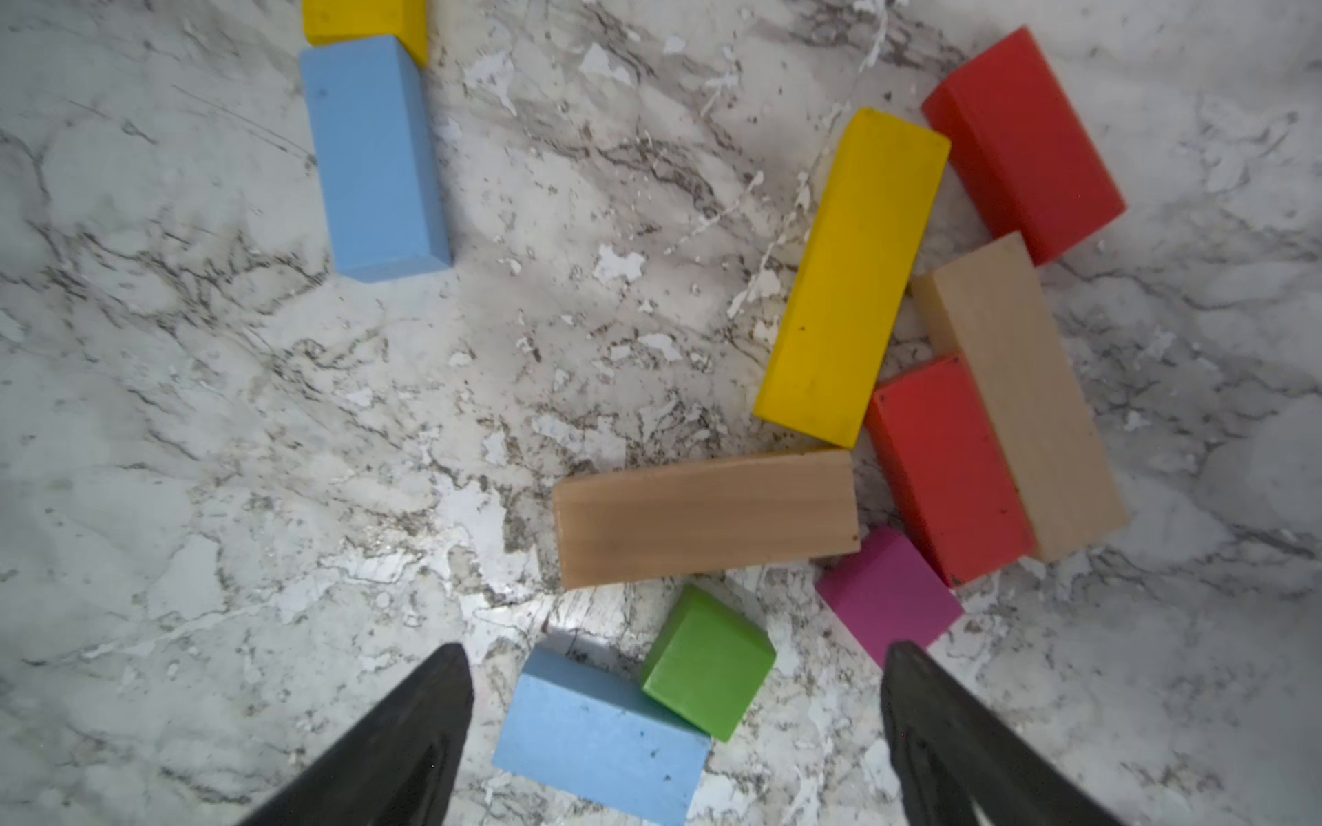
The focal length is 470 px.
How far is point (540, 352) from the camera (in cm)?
15.1
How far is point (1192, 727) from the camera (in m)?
0.16
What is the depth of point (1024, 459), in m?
0.14
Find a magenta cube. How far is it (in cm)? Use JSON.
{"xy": [887, 594], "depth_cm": 13.9}
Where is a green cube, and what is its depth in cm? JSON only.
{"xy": [708, 661], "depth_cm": 13.9}
